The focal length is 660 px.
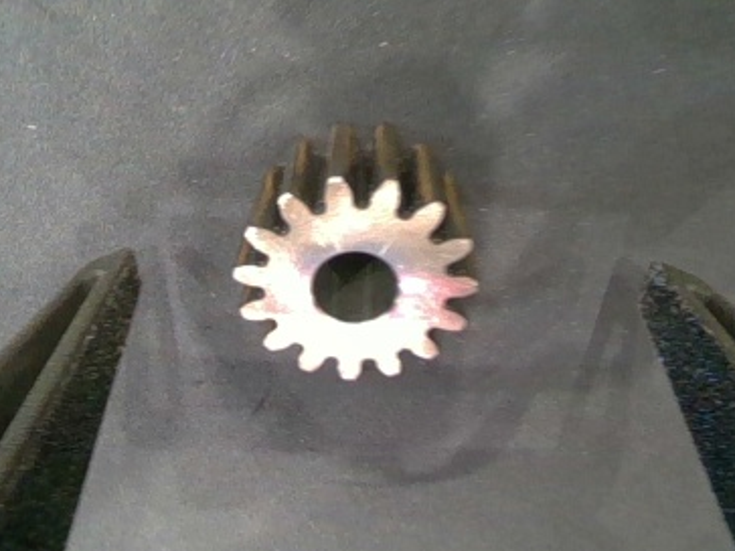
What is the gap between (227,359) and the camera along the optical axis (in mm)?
155

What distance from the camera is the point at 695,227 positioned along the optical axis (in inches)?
5.41

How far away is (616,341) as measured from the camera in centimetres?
15.3

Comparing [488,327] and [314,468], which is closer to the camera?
[488,327]

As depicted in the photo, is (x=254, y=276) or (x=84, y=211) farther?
(x=84, y=211)

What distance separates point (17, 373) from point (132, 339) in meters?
0.06

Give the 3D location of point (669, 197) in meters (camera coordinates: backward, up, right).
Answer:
(-0.134, 0.015, 0.060)

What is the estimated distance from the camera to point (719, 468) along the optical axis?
10.1 cm

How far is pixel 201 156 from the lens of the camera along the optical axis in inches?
4.97

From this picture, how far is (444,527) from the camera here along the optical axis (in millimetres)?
191

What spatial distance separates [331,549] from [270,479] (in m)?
0.04

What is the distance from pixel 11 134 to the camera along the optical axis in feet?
0.40

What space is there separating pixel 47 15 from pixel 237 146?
0.04 metres

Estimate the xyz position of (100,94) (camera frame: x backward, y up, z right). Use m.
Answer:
(-0.119, 0.033, -0.049)

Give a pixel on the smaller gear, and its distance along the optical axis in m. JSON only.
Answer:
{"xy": [357, 282], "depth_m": 0.123}

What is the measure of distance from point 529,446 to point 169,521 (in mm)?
106

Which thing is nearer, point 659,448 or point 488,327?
point 488,327

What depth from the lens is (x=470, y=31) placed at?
4.53 inches
